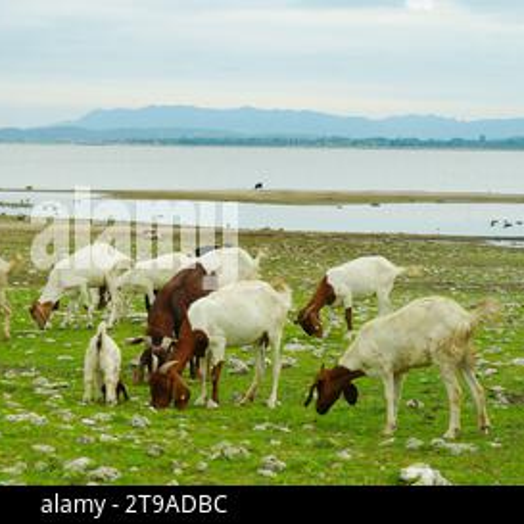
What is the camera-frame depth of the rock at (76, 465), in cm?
1245.3
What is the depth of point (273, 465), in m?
12.95
